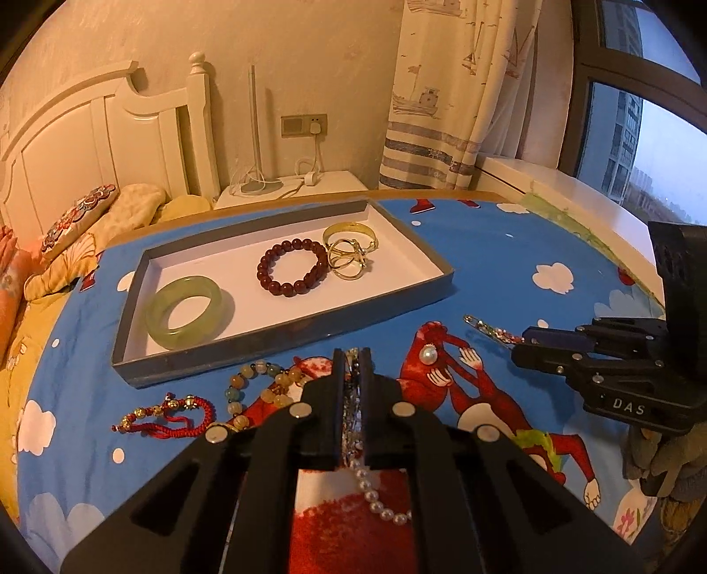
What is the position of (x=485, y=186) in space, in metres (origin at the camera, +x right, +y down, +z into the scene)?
(0.332, -0.260, 0.588)

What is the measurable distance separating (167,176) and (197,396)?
3.367ft

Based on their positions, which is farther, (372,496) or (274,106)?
(274,106)

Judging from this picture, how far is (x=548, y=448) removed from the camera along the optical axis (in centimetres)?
13.0

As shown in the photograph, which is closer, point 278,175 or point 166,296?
point 166,296

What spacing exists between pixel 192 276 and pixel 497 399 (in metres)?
0.28

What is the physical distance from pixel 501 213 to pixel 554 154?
0.56 meters

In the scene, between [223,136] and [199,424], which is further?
[223,136]

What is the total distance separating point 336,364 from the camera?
108 millimetres

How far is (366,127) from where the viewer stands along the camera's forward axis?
0.96m

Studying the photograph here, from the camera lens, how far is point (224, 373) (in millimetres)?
177

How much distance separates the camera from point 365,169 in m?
1.07

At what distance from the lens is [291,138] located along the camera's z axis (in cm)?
91.2

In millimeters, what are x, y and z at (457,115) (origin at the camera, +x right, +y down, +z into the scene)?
(295, -496, 614)

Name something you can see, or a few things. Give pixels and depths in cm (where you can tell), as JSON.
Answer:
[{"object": "dark red bead bracelet", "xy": [292, 267]}, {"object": "loose pearl earring", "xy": [427, 354], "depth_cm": 18.8}, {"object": "multicolour bead bracelet", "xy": [261, 389]}, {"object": "green jade bangle", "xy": [188, 311]}, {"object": "red cord bracelet", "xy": [172, 413]}, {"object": "gold bangle", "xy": [349, 234]}]

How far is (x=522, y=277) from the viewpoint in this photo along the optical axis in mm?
279

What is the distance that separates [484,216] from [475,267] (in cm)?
16.6

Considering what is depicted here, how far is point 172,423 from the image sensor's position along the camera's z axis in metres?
0.14
